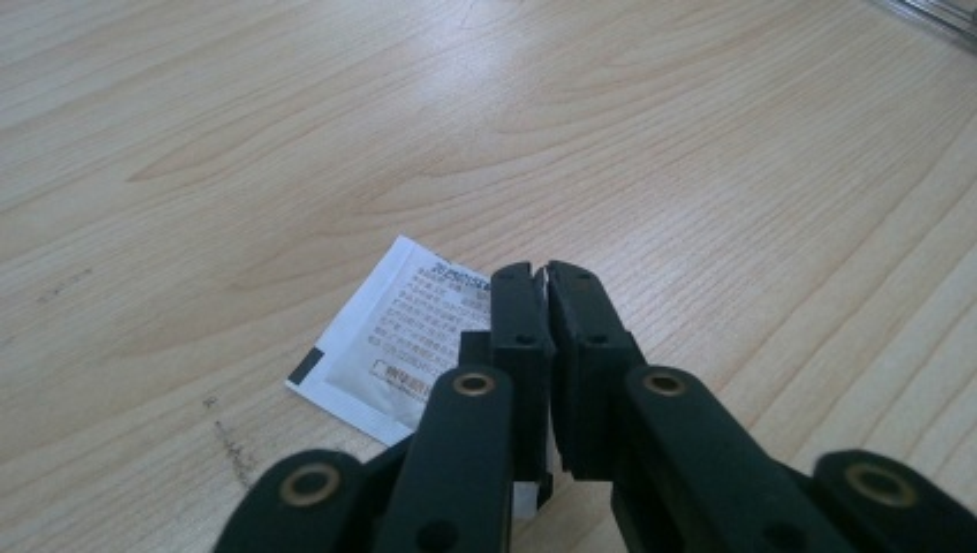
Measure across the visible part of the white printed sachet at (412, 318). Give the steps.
Actual span ≈ 4.8 cm
Opposite edges: (340, 418), (452, 264)
Span in pixels = √((452 − 340)² + (418 − 264)²) = 190 px
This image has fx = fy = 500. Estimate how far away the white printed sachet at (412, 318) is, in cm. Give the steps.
Distance = focal length × actual span ÷ span in pixels = 500 × 4.8 ÷ 190 = 12.6 cm
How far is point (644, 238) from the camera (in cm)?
14.6
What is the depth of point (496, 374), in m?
0.07
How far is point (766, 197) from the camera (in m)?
0.15
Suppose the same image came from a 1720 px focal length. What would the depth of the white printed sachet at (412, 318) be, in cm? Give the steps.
Distance = focal length × actual span ÷ span in pixels = 1720 × 4.8 ÷ 190 = 43.5 cm
